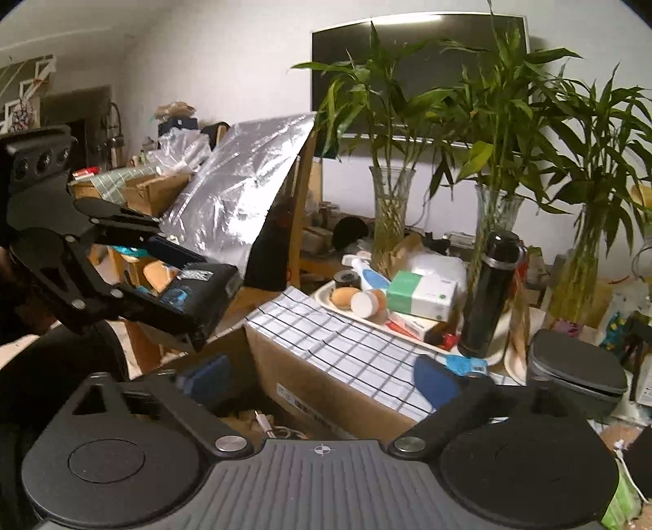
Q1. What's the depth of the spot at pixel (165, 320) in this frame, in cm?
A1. About 17.5cm from the camera.

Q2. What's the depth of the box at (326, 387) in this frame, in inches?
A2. Maybe 10.6in.

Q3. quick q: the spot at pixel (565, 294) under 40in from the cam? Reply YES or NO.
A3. YES.

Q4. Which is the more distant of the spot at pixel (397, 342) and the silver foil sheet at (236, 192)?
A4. The silver foil sheet at (236, 192).

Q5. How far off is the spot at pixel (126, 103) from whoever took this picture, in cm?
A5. It's 243.0cm away.

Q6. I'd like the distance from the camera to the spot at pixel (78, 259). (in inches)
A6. The depth is 5.8in.

